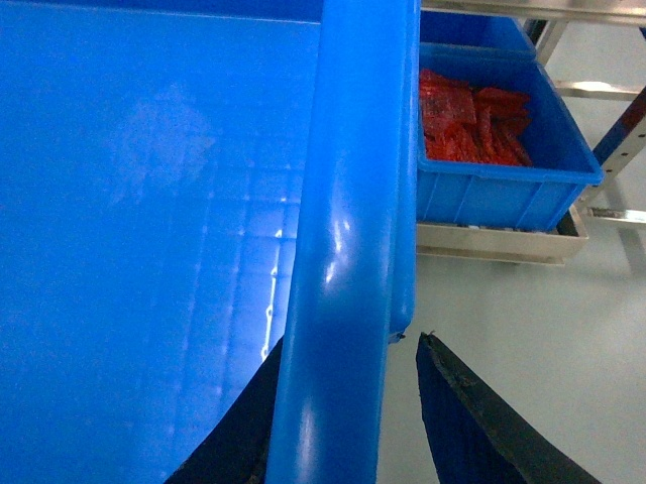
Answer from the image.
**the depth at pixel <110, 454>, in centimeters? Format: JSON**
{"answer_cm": 20.0}

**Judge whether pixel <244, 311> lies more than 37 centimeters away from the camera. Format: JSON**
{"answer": false}

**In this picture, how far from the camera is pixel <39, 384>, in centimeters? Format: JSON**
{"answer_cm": 21.2}

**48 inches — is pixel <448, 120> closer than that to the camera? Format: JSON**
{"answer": true}

